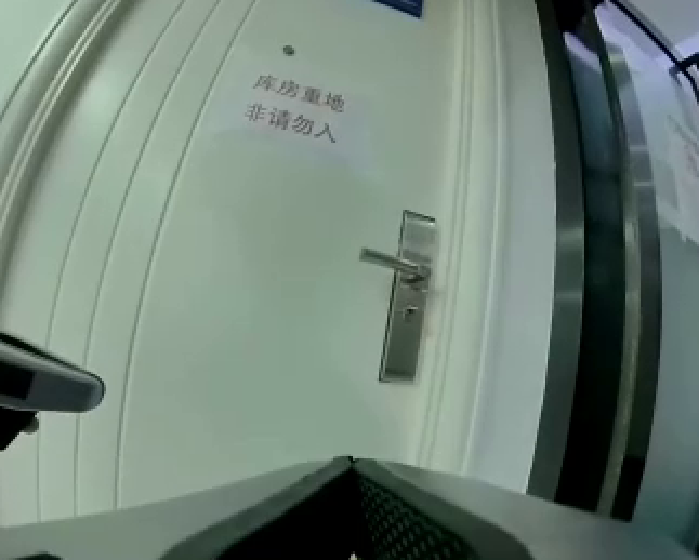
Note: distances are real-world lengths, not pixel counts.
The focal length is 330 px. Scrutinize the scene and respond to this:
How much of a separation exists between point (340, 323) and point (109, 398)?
1.396 feet

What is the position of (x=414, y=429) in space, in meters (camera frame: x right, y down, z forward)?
(0.126, 0.287, 0.585)

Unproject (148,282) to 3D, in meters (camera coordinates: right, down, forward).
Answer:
(-0.342, -0.001, 0.508)

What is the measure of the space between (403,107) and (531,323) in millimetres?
561

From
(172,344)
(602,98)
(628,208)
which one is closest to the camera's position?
(172,344)

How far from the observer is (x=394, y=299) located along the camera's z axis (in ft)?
2.004

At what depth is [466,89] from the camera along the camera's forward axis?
72.1cm

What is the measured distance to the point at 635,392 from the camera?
49.5 cm

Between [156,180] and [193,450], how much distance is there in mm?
480

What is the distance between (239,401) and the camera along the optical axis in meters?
0.515

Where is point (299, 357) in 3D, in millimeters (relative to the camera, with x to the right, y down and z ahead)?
(-87, 136, 557)

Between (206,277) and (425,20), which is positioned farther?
(425,20)

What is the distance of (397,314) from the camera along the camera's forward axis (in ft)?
1.986

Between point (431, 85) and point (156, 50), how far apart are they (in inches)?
24.69

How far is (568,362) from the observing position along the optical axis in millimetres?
616

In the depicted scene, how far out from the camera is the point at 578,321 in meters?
0.617

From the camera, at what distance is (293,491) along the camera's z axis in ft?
0.261

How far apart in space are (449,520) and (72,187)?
0.722 m

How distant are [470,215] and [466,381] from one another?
1.095 ft

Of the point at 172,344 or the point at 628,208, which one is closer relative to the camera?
the point at 172,344

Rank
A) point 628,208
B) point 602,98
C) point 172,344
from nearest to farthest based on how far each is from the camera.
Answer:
point 172,344
point 628,208
point 602,98

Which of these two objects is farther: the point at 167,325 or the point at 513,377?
the point at 513,377

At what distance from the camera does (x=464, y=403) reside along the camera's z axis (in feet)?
1.878
